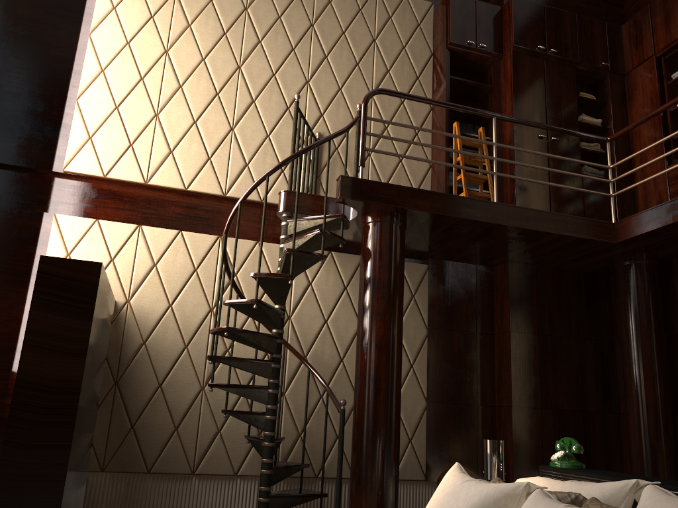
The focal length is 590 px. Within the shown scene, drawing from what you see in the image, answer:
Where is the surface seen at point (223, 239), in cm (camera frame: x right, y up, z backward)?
(-79, 10, -404)

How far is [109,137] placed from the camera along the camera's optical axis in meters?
4.54

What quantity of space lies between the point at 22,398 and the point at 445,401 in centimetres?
316

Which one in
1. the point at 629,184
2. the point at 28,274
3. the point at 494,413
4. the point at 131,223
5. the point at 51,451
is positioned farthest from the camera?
the point at 629,184

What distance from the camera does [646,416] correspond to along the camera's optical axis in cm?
432

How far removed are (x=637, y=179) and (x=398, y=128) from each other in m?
2.24

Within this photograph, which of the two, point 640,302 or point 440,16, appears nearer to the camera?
point 640,302

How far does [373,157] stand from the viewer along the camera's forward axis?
17.0ft

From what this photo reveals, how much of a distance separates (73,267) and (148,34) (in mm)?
2578

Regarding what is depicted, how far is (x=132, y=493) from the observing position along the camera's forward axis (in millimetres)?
4015

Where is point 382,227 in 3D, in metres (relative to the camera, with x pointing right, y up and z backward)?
(0.30, 0.18, -4.01)

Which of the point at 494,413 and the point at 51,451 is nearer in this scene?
the point at 51,451

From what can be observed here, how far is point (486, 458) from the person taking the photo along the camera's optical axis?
2755mm

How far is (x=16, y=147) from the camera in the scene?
4347 millimetres

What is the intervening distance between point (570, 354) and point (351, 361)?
1.91m

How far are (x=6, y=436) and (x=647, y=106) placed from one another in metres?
5.57

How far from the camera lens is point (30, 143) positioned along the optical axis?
4.38 m

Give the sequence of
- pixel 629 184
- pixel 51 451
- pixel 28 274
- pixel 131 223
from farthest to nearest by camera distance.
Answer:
pixel 629 184 > pixel 131 223 > pixel 28 274 > pixel 51 451

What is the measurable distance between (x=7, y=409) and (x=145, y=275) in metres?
1.26

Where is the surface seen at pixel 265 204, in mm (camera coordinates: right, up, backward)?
(-475, 325, -3814)

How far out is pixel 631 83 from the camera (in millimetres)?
5602

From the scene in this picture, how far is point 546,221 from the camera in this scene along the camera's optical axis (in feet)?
14.1

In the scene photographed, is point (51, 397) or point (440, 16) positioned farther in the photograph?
point (440, 16)
